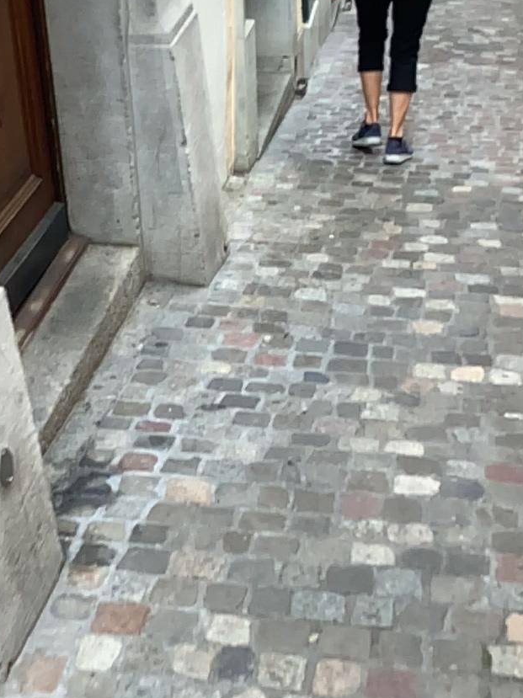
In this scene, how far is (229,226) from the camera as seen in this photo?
15.6ft

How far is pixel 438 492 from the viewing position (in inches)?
121

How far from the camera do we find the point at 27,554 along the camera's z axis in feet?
8.25

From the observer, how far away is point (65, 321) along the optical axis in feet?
12.1

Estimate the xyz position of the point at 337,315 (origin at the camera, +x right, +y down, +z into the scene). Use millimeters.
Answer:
(224, -102, 4032)

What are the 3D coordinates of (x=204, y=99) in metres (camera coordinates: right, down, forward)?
(-0.19, -0.84, 4.51)

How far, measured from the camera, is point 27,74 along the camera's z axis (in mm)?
3733

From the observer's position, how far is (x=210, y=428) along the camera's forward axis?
334cm

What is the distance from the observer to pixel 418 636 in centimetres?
256

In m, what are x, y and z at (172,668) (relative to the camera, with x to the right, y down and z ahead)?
(-0.16, 0.59, 2.46)

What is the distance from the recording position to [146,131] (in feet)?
13.2

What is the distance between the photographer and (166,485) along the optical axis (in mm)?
3084
